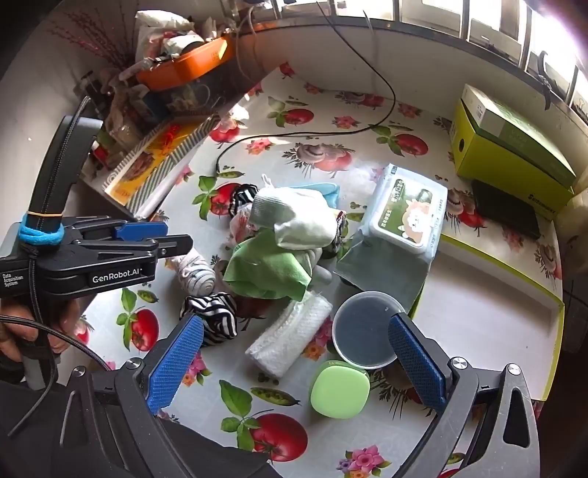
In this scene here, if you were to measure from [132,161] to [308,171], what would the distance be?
542 millimetres

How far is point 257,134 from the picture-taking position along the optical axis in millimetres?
427

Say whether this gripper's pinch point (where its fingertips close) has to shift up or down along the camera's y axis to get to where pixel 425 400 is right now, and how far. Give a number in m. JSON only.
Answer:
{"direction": "down", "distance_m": 0.022}

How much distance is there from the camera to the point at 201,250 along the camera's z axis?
0.32 metres

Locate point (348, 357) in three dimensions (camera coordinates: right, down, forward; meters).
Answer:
(0.047, 0.093, 0.175)

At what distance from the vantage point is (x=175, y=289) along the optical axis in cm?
30.0

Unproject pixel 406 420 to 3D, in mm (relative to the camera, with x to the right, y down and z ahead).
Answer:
(127, 191, 176)

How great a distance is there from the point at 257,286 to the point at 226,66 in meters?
0.61

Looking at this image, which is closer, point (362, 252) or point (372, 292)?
point (372, 292)

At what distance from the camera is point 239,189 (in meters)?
0.32

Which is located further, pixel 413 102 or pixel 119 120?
pixel 119 120

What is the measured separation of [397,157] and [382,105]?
196mm

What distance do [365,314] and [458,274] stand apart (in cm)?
16.3

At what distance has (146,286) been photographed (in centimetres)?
31.1

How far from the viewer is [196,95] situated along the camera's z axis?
0.46 metres

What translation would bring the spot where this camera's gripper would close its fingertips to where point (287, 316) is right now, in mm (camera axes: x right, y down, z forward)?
(-7, 34, 104)

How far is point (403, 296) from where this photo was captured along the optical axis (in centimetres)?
21.3

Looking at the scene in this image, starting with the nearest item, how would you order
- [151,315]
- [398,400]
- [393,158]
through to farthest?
[398,400], [151,315], [393,158]

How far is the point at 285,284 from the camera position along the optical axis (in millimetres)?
217

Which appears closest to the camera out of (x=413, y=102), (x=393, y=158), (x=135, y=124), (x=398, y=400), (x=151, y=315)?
(x=398, y=400)

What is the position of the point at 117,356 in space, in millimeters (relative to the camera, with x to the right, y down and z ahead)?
(-295, 178, 260)

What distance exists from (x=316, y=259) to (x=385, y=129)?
326 mm

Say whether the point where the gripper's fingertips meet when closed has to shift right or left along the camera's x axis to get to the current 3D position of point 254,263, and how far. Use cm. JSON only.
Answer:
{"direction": "left", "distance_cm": 4.0}

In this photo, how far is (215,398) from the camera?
0.22 metres

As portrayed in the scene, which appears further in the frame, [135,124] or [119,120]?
[135,124]

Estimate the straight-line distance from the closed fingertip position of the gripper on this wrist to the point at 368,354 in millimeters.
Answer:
94

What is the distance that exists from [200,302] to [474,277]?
358 millimetres
